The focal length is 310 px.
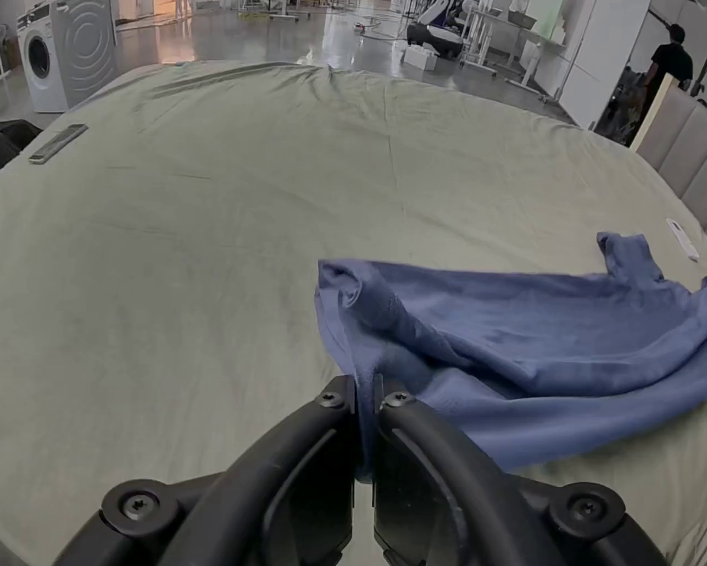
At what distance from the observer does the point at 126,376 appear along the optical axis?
0.232 meters

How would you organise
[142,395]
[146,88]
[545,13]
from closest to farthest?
[142,395] → [146,88] → [545,13]

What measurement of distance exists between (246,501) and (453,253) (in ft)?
1.201

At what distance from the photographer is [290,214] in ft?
1.246

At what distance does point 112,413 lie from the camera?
0.209m

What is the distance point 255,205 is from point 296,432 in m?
0.350

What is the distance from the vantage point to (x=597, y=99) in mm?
1896

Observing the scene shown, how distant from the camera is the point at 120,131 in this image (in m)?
0.464

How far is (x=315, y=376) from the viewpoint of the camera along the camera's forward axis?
10.48 inches

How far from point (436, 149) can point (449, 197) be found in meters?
0.154

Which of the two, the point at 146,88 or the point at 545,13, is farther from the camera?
the point at 545,13

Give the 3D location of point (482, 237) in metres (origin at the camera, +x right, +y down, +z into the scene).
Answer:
(0.178, -0.060, 0.404)

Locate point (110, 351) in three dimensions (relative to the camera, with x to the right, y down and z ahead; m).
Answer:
(-0.233, 0.074, 0.241)

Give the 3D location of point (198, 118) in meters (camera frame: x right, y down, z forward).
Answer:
(-0.311, -0.312, 0.509)

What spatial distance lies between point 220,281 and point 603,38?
355.7 cm

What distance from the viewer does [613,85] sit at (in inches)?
64.42

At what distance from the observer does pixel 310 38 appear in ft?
9.806

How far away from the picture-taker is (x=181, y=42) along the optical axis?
2749 mm

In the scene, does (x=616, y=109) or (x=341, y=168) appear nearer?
(x=341, y=168)

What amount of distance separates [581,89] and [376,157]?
322.6 cm

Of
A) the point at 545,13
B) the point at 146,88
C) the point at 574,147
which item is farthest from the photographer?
the point at 545,13

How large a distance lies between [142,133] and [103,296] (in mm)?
377

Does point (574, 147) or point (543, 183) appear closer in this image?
point (543, 183)
